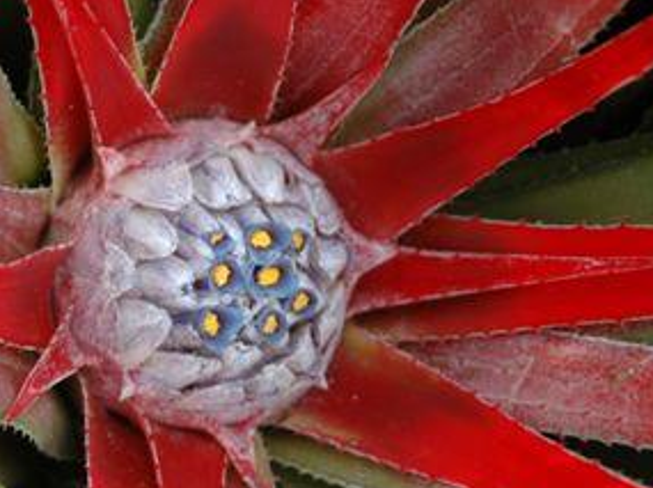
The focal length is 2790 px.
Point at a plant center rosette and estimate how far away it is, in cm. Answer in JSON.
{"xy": [205, 278], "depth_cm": 38.1}
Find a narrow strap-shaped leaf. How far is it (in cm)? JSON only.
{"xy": [555, 90], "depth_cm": 38.4}
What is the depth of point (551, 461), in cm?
38.6
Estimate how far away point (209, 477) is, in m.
0.391
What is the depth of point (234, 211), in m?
0.385
